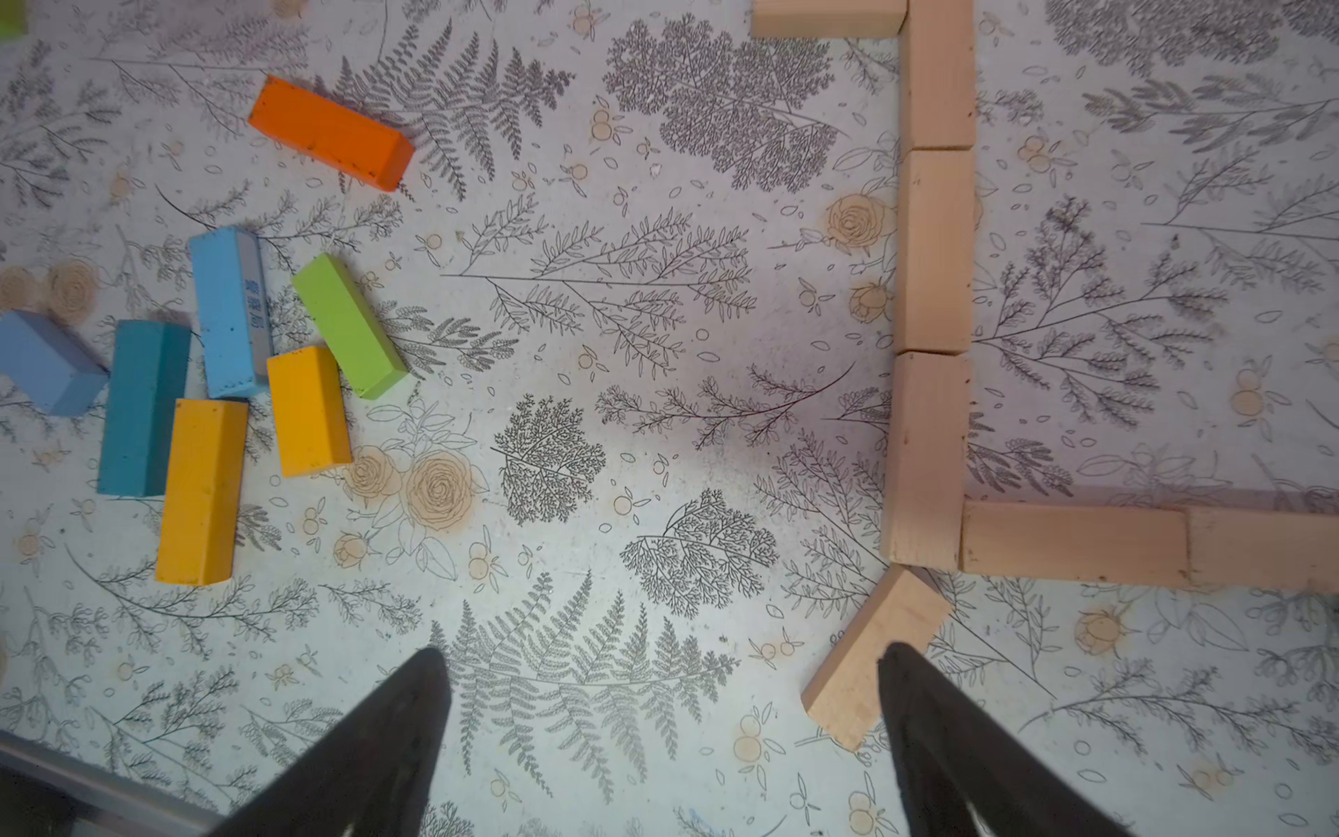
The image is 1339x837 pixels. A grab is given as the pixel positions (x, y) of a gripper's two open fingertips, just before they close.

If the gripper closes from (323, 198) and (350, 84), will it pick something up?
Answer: Yes

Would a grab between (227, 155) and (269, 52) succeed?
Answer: No

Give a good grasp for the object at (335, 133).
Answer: [[317, 183], [356, 98]]

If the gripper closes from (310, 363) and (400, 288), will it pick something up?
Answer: No

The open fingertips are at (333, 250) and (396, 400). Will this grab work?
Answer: Yes

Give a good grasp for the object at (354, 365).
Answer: [[336, 249], [386, 405]]

